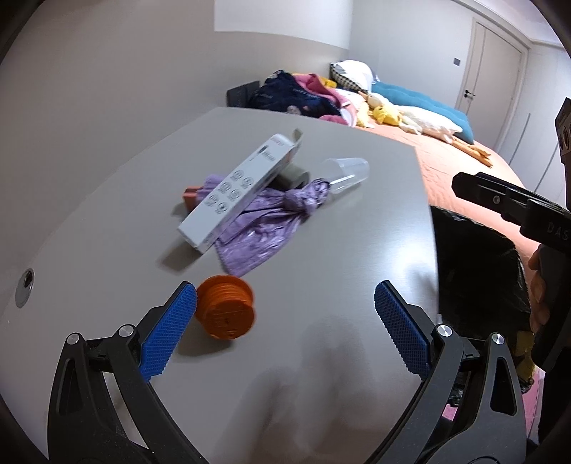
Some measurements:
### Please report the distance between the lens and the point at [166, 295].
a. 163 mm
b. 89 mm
a

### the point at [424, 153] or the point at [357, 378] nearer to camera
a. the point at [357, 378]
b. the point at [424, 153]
a

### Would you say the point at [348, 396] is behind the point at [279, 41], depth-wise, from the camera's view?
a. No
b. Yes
a

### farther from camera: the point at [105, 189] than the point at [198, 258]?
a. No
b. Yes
b

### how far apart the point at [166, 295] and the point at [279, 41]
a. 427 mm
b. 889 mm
b

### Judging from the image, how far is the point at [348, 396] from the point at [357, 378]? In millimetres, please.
15 mm

